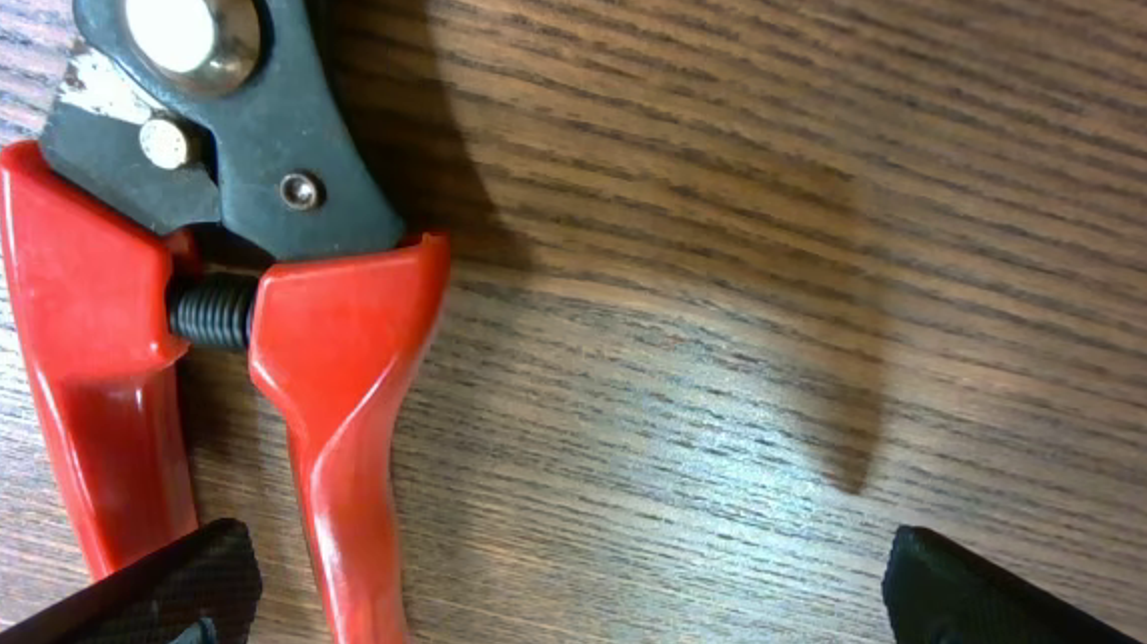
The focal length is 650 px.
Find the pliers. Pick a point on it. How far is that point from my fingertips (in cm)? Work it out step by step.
Where the fingertips would meet: at (571, 556), depth: about 9.5 cm
Pliers: at (199, 141), depth: about 7.1 cm
Forward = object depth - fingertip depth = 7.1 - 9.5 = -2.4 cm
Right of the fingertips: about -4.1 cm
Down from the fingertips: about -5.4 cm
Distance = sqrt(forward^2 + right^2 + down^2) = sqrt((-2.4)^2 + (-4.1)^2 + (-5.4)^2) = 7.2 cm
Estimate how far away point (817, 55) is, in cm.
7.6
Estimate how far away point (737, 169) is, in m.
0.082
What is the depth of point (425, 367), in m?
0.096
